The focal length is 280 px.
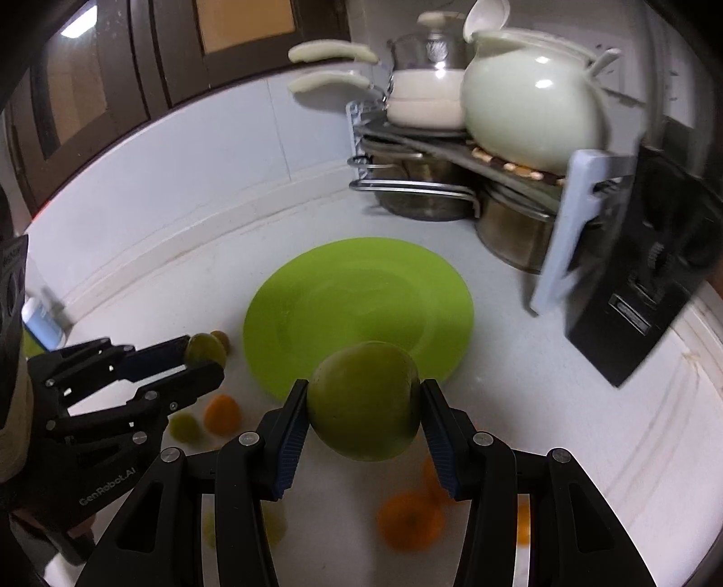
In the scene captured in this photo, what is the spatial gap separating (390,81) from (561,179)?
0.893 ft

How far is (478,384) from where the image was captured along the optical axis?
212 mm

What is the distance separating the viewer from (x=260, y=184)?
0.435 meters

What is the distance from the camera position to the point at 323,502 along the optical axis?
0.531 feet

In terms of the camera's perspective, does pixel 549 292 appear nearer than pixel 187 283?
Yes

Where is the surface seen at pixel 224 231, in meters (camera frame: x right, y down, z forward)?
(-0.254, -0.143, 0.442)

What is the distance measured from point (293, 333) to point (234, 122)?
36.4 centimetres

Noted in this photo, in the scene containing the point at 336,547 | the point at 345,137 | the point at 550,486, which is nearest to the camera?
the point at 550,486

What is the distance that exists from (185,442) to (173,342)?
125 mm

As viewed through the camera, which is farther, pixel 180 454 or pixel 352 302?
pixel 352 302

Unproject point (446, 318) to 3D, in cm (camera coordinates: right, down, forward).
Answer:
(7.3, 0.7, 24.6)

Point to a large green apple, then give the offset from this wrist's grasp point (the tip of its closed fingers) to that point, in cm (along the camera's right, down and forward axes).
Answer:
[365, 400], offset (-0.1, -0.7, -4.0)

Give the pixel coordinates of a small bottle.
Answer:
(43, 316)

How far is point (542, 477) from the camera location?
2.24 inches

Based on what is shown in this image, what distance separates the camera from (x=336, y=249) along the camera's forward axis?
0.330m

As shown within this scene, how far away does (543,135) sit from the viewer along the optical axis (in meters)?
0.153

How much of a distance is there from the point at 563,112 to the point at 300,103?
40.1cm

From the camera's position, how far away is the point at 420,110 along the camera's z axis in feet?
0.911

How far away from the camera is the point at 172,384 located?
10.9 cm
